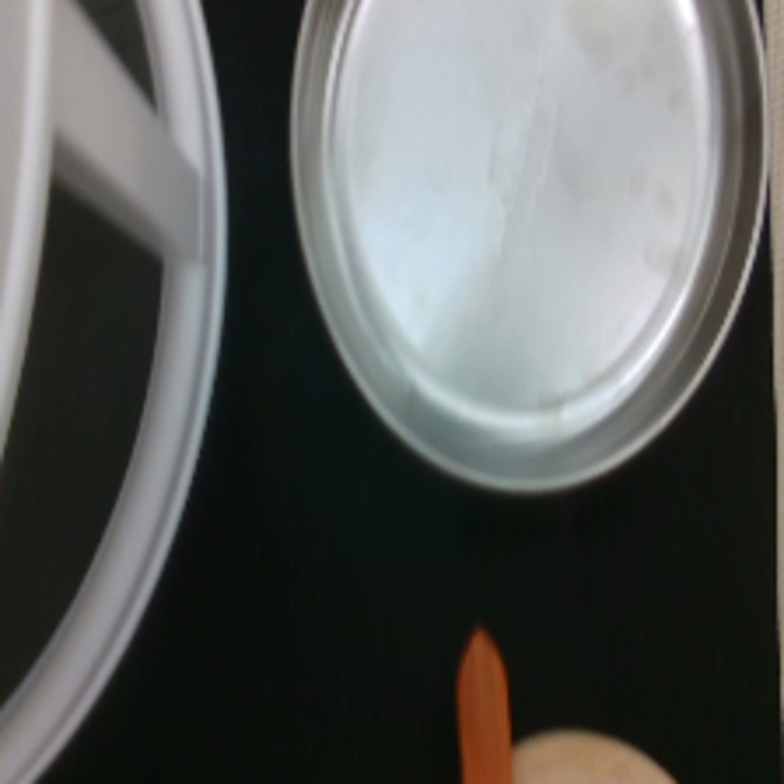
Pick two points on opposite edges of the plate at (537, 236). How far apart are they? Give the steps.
Physical size ≈ 16.1 cm
Opposite edges: (302, 246), (754, 246)
Apparent size = 754 − 302 = 452 px
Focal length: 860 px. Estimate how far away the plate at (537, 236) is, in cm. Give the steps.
Distance from the camera = focal length × physical size ÷ apparent size = 860 × 16.1 ÷ 452 = 30.6 cm
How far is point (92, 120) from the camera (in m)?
0.181
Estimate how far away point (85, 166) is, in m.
0.180
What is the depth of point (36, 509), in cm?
29.5
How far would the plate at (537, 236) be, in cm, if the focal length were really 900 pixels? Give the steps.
Distance from the camera = focal length × physical size ÷ apparent size = 900 × 16.1 ÷ 452 = 32.1 cm
